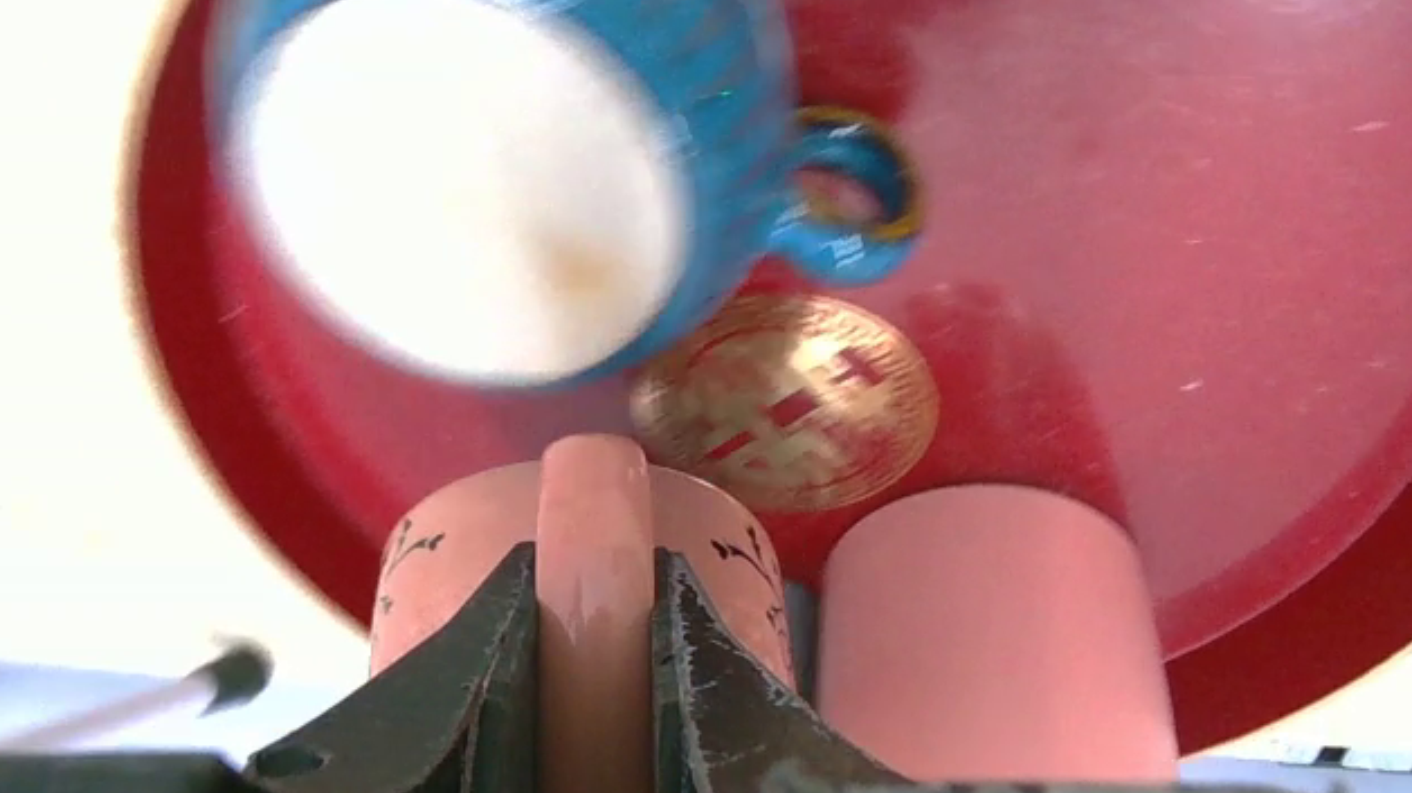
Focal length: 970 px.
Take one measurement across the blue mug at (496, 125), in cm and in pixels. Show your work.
True span ≈ 11.0 cm
Edge pixels: (221, 125), (882, 125)
Apparent span = 882 - 221 = 661 px
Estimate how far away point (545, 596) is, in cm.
11.8
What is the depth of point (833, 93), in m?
0.178
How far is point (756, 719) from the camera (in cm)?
8.3
